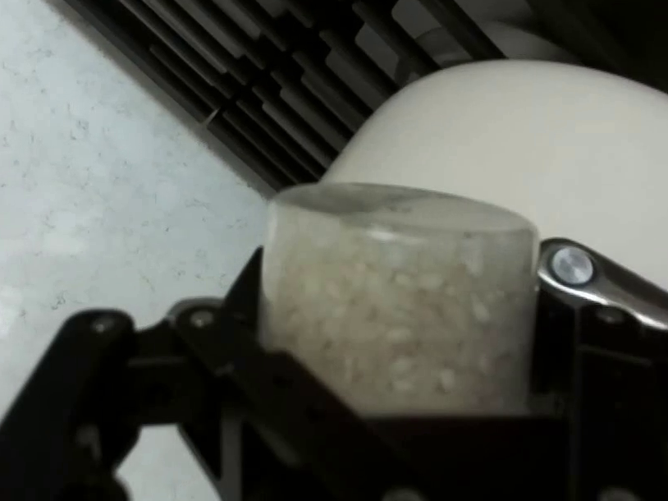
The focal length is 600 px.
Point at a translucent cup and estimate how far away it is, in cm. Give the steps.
Pixel: (398, 265)
Edge pixels: (263, 294), (534, 307)
Apparent span = sqrt((534 - 263)^2 + (307 - 294)^2) = 271 px
True span ≈ 5.7 cm
Distance = focal length * true span / apparent span = 600 * 5.7 / 271 = 12.6 cm
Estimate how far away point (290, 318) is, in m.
0.128
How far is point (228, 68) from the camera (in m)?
0.406
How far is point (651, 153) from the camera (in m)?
0.186
